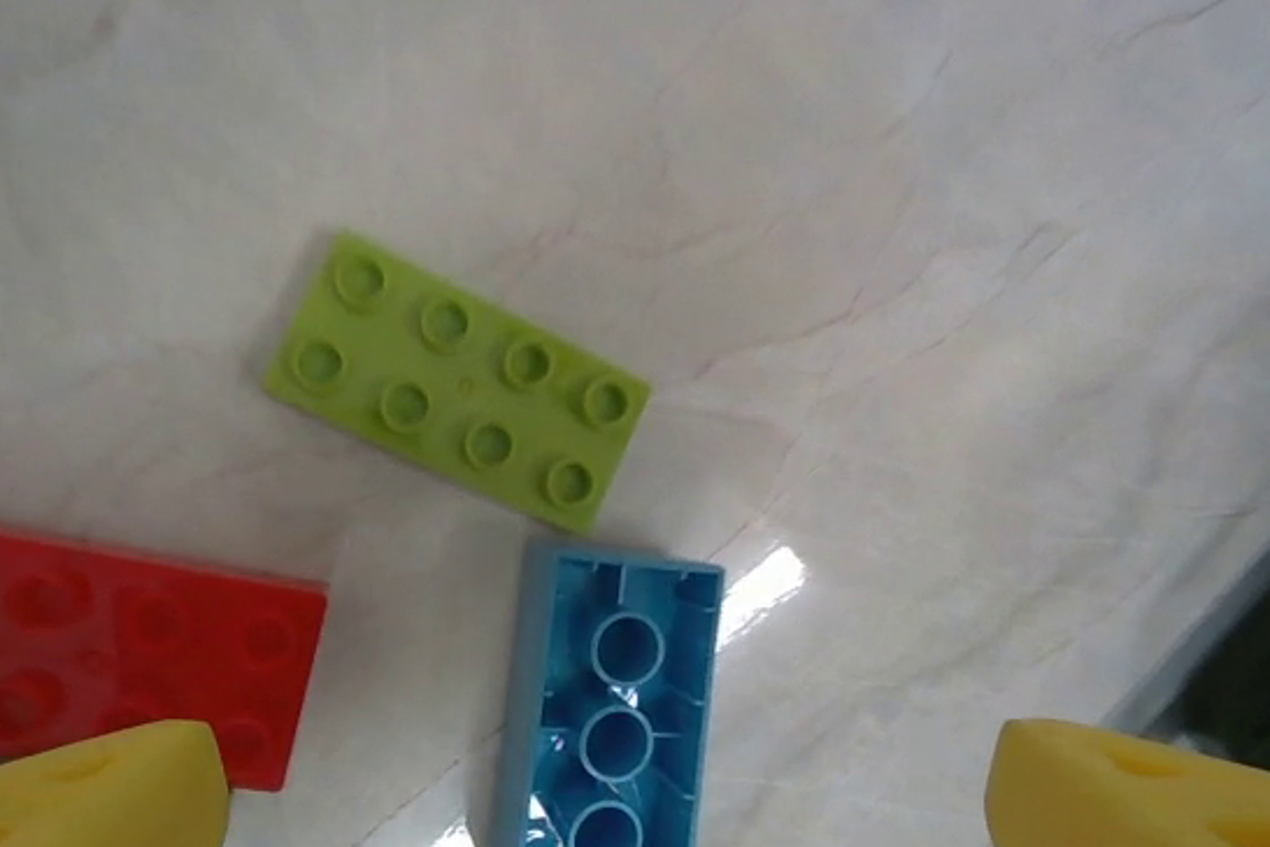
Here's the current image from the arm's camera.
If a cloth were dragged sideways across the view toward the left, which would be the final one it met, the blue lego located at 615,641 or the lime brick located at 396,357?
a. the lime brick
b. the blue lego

a. the lime brick

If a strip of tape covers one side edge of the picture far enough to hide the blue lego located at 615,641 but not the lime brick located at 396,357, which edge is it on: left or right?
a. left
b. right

b. right

